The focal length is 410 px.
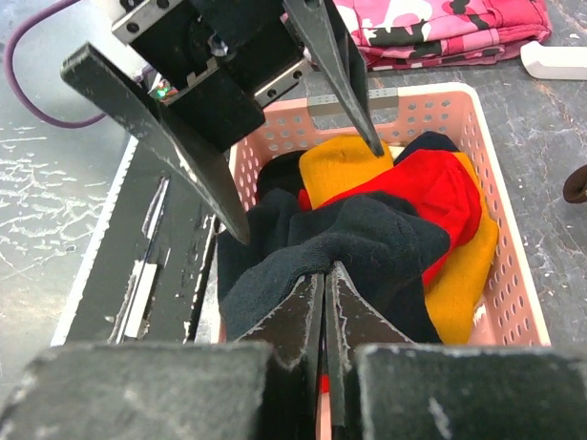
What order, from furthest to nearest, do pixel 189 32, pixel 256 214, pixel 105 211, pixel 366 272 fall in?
1. pixel 105 211
2. pixel 256 214
3. pixel 189 32
4. pixel 366 272

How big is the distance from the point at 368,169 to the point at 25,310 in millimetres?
350

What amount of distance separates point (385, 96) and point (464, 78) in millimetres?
163

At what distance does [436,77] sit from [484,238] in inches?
9.73

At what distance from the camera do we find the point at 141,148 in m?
0.489

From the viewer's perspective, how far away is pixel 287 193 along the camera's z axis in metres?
0.342

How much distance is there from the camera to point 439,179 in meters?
0.319

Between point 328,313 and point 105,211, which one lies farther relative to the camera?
point 105,211

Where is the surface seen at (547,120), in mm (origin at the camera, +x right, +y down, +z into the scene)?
(264, -103, 405)

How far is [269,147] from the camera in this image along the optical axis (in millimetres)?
404

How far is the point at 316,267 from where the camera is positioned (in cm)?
13.5

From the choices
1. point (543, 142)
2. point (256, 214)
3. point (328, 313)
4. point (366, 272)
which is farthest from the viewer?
point (543, 142)

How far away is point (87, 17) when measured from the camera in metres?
0.648

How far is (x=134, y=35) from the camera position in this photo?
0.713 ft

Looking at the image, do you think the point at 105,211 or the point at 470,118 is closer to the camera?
the point at 470,118

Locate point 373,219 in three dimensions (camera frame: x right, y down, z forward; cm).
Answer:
(3.7, 0.0, 18.8)

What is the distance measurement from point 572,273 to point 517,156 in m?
0.127

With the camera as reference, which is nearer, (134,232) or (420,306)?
(420,306)

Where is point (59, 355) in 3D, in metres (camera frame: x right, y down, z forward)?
(-0.019, 0.011, 0.036)

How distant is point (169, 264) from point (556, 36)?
50.5cm

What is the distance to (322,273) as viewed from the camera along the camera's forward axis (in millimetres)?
129

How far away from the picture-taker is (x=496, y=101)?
0.430 meters

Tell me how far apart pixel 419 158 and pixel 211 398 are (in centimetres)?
33.0
